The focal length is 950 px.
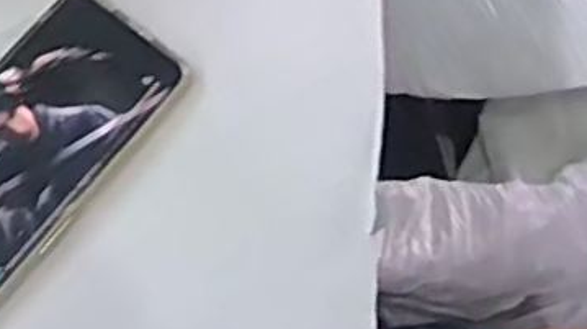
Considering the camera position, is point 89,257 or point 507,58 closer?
point 89,257

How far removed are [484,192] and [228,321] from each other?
0.264m

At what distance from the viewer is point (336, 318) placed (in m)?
0.427

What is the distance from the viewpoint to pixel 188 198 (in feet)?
1.391

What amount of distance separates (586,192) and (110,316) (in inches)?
15.78

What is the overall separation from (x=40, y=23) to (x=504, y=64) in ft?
1.314

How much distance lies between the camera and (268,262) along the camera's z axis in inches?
16.76

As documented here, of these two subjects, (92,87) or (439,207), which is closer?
(92,87)

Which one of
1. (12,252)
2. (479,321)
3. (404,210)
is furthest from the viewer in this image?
(479,321)

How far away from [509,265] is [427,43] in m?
0.193

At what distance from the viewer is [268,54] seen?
46.7cm

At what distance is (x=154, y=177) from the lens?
16.71 inches

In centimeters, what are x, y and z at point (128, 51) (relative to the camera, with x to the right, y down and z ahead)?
(-7.9, -5.4, 44.7)

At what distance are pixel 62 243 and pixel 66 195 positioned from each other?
2.2 cm

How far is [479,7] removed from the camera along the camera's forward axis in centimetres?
72.7

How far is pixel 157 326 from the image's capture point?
0.419 metres

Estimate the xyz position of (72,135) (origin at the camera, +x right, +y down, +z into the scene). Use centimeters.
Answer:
(-10.2, -1.4, 43.3)

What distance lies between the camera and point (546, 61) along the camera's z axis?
2.364 feet

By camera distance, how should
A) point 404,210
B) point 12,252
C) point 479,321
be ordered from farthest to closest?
point 479,321 > point 404,210 > point 12,252

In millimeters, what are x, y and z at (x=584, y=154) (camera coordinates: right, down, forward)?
(219, -8, 738)

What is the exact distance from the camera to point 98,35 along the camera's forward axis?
0.447 meters

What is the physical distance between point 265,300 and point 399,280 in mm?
188

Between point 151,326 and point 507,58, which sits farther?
point 507,58
